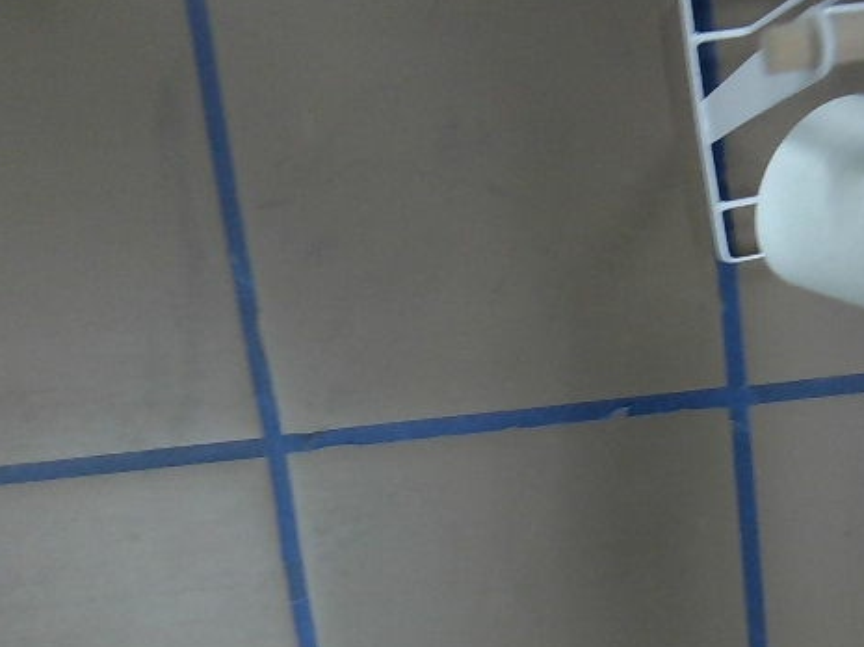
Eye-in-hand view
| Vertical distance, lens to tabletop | 432 mm |
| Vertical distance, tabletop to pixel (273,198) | 0 mm |
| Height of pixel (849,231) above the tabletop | 133 mm |
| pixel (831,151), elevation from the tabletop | 122 mm |
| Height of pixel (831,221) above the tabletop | 127 mm |
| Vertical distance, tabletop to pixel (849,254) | 131 mm |
